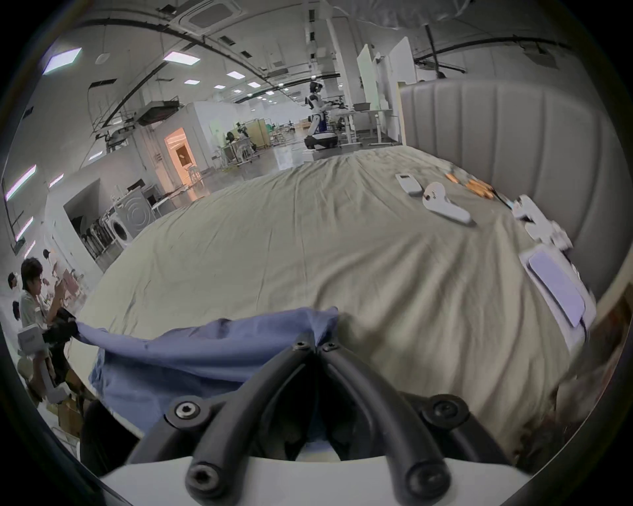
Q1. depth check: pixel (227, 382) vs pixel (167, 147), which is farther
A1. pixel (167, 147)

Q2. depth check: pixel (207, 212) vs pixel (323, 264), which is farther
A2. pixel (207, 212)

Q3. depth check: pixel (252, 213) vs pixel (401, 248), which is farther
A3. pixel (252, 213)

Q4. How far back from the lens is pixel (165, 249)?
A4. 55.5 centimetres

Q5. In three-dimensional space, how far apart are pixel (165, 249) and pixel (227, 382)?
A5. 63.6 centimetres

